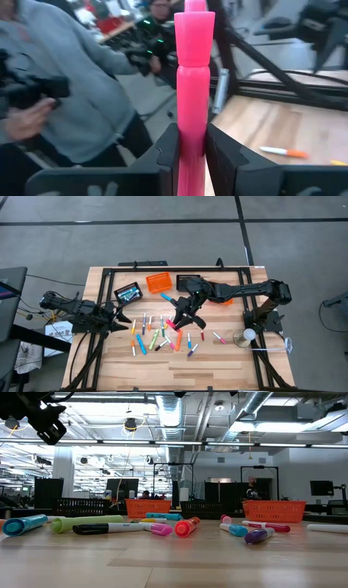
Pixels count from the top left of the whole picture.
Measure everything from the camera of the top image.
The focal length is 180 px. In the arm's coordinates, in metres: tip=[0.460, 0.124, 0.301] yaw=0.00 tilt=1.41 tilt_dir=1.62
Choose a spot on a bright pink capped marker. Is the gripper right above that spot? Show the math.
Bright pink capped marker: pixel (192, 81)
Going straight down, the gripper lands at: (191, 128)
Offset right in the picture ≈ 0.009 m
Offset up in the picture ≈ -0.007 m (as if seen from straight overhead; perspective puts the point's pixel above the landing spot)
Picture right, in the arm's axes = (cos(yaw), sin(yaw)) = (cos(0.00), sin(0.00)) = (1.000, 0.000)
Picture up, in the arm's axes = (-sin(yaw), cos(yaw)) = (0.000, 1.000)
Move = offset right × picture right + offset up × picture up = 0.009 × (1.000, 0.000) + (-0.007) × (0.000, 1.000) = (0.009, -0.007) m
Target = tip + move = (0.460, 0.124) + (0.009, -0.007) = (0.469, 0.117) m
Length of the move = √(0.009² + (-0.007)²) = 0.011 m
Lined up (within 0.02 m)? 0.011 < 0.02, so yes
